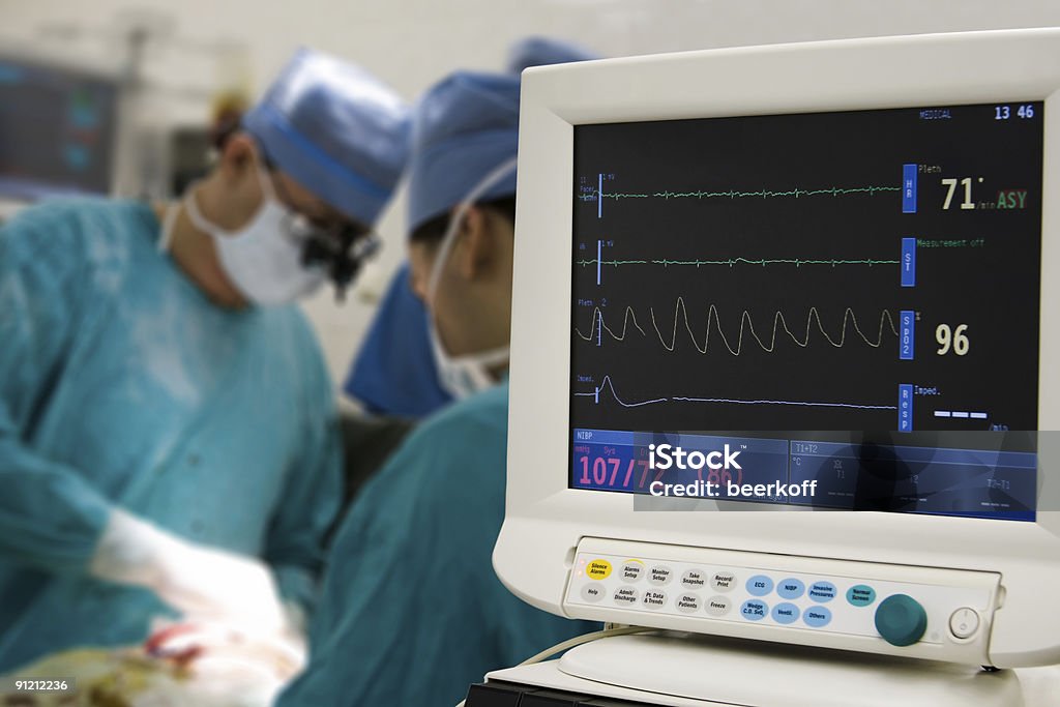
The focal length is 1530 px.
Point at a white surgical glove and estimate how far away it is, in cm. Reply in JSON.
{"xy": [189, 573], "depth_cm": 134.8}
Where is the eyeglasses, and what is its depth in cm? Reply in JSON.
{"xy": [326, 239], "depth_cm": 140.2}
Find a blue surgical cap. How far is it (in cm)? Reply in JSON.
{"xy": [472, 130], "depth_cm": 113.3}
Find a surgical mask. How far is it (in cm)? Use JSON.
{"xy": [478, 362], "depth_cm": 119.9}
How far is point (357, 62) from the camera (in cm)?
137.8
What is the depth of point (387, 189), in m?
1.381
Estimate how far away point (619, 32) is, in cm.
114.4
